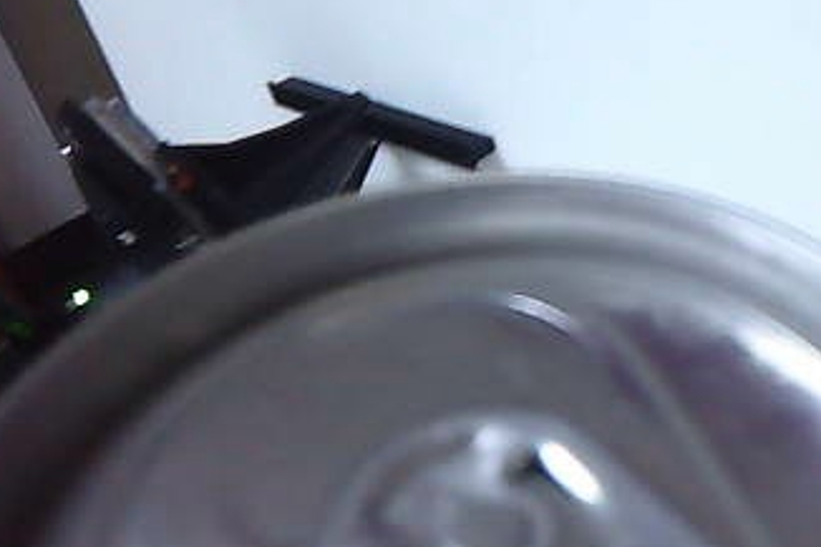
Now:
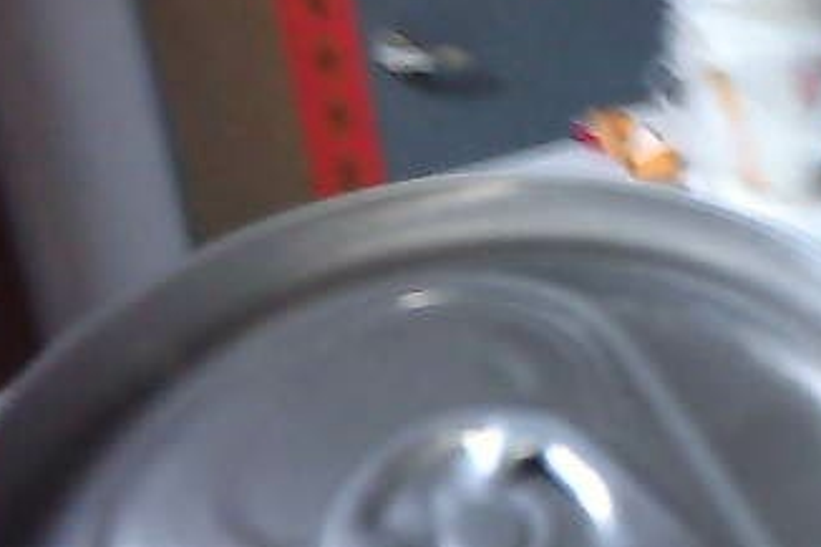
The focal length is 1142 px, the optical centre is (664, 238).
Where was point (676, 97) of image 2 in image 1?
out of view
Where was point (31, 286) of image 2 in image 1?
out of view
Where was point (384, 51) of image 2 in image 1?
out of view
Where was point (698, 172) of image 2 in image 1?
out of view
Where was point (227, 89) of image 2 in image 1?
out of view
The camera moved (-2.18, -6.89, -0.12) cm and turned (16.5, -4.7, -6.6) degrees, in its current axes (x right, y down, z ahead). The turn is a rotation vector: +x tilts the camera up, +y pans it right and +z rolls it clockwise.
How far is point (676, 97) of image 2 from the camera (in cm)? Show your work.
In image 1: out of view, so can't triangulate
Depth ≈ 65.2 cm
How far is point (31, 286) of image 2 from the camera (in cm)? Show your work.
In image 1: out of view, so can't triangulate
Depth ≈ 202.3 cm
